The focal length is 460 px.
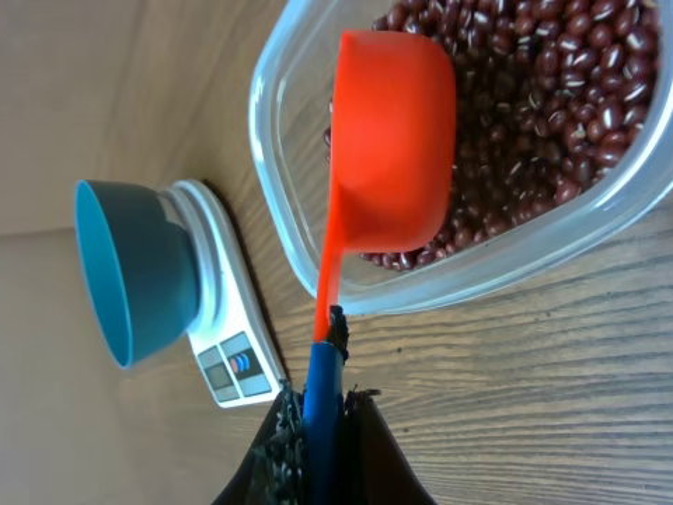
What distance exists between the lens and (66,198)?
3.013 ft

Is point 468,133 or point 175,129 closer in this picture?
point 468,133

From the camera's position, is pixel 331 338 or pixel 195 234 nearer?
pixel 331 338

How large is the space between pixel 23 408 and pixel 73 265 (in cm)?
32.9

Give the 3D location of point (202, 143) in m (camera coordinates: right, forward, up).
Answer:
(-0.127, 0.433, 0.103)

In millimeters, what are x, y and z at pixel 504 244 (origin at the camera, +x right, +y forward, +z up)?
(45, 122, 2)

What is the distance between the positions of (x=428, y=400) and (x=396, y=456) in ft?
0.659

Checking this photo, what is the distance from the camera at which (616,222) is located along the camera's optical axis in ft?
0.331

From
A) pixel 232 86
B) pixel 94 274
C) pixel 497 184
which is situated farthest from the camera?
pixel 94 274

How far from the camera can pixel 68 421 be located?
1.011 metres

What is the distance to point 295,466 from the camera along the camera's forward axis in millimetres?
63

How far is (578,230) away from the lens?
107 mm

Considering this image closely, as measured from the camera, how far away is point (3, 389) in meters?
0.960

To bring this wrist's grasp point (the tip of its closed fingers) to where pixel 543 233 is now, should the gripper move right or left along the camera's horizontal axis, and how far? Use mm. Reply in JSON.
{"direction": "right", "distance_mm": 51}

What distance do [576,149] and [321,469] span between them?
0.377ft

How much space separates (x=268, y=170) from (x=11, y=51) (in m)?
0.479

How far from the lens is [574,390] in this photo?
187 mm

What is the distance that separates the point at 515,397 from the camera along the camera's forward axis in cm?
21.0

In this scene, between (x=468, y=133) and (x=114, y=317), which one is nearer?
(x=468, y=133)

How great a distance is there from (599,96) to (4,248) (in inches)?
47.64

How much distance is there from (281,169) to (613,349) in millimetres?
152

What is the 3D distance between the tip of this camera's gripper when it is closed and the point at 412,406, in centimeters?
18.5

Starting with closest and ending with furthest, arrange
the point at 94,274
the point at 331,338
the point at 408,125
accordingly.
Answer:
the point at 331,338
the point at 408,125
the point at 94,274

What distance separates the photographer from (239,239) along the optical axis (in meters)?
0.405

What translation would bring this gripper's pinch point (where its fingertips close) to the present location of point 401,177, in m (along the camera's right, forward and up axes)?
(0.016, 0.023, 0.054)

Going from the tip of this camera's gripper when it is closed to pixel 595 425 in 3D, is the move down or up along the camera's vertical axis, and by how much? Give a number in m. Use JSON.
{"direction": "down", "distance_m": 0.036}

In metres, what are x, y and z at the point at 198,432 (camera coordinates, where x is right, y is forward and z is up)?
(-0.185, 0.610, -0.241)
